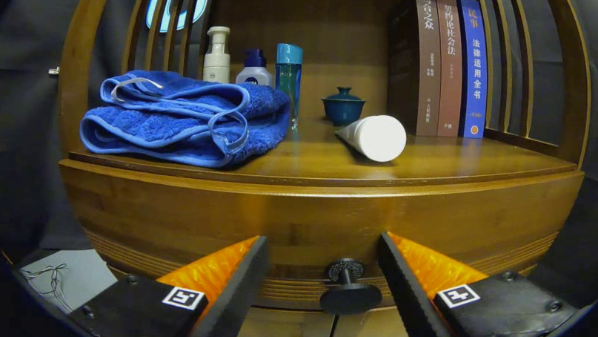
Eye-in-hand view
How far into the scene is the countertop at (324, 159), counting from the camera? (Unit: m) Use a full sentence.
The estimated depth of the countertop at (324, 159) from the camera is 0.186 m.
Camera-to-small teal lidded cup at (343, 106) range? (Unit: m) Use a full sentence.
In camera coordinates, the small teal lidded cup at (343, 106) has a depth of 0.347 m.
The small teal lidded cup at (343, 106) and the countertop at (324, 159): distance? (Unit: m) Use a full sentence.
The straight-line distance between the small teal lidded cup at (343, 106) and the countertop at (324, 159) is 0.194 m.
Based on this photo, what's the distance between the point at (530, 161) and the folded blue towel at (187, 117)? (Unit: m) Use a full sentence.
The distance of the point at (530, 161) from the folded blue towel at (187, 117) is about 0.311 m.
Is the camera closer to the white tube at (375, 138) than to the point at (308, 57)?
Yes.
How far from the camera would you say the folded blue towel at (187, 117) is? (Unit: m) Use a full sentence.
The distance from the camera to the folded blue towel at (187, 117) is 0.157 m.
